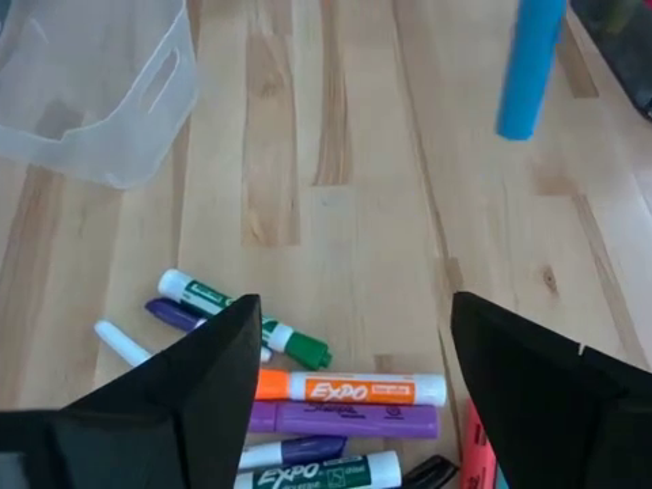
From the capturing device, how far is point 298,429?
0.252 m

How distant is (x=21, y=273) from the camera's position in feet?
0.997

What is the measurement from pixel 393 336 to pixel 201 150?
205 mm

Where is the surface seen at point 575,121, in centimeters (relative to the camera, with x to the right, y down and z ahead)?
(20.8, -10.3, 36.7)

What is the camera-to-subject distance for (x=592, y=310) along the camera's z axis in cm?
29.7

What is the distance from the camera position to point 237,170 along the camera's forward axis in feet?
1.123

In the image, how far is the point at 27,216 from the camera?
12.71 inches

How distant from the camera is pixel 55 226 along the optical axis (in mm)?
320

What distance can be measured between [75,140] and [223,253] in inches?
4.60

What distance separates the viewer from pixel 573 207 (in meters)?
0.331

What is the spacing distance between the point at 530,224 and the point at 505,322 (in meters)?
0.266

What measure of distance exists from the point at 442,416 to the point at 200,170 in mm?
244

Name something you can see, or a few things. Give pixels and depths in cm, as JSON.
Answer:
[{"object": "orange-capped white-barrelled marker", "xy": [348, 391], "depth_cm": 25.7}]

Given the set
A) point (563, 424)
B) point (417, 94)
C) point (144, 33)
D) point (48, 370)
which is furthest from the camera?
point (144, 33)

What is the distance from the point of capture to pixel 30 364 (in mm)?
277

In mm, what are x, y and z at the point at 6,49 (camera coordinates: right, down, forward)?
(-290, -177, 394)

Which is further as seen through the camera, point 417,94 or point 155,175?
point 417,94

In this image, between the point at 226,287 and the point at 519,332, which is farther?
the point at 226,287
